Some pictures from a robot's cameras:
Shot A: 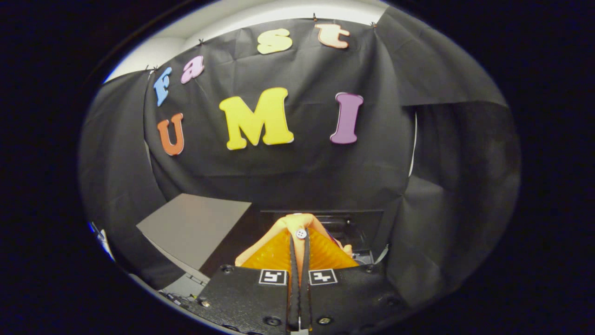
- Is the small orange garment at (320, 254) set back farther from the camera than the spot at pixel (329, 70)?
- No.
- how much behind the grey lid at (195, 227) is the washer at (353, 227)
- 9.0 centimeters.
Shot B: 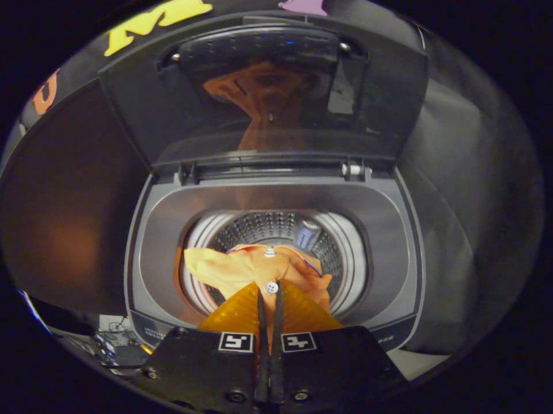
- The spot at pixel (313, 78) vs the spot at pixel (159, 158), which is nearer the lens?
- The spot at pixel (313, 78).
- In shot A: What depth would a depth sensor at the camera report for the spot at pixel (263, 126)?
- 67.5 centimeters.
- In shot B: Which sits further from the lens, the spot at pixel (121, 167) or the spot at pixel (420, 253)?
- The spot at pixel (121, 167).
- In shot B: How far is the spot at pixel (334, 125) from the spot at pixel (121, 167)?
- 32.4 centimeters.
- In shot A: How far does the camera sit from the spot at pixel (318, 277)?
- 6.1 centimeters.
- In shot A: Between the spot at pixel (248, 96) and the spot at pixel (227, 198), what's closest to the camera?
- The spot at pixel (248, 96).
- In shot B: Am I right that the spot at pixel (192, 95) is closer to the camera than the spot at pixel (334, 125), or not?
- Yes.
